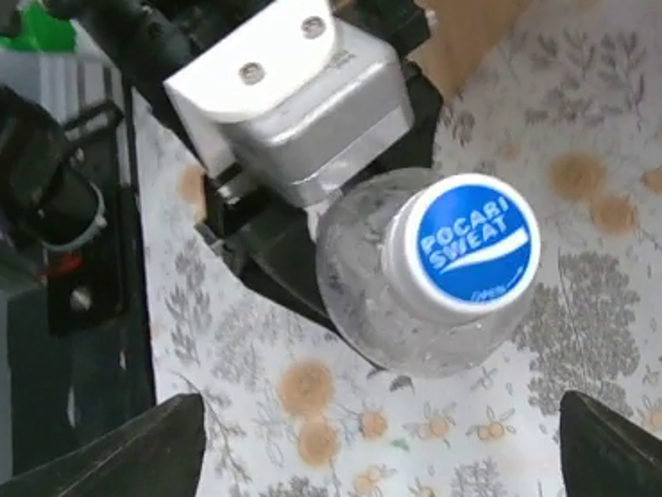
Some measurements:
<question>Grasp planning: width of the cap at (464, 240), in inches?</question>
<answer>roughly 1.2 in</answer>
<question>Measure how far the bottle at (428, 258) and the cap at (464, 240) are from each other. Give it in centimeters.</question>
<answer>roughly 0.8 cm</answer>
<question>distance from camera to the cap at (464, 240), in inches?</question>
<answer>roughly 5.6 in</answer>
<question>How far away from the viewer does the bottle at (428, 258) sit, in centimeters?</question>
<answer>roughly 14.1 cm</answer>
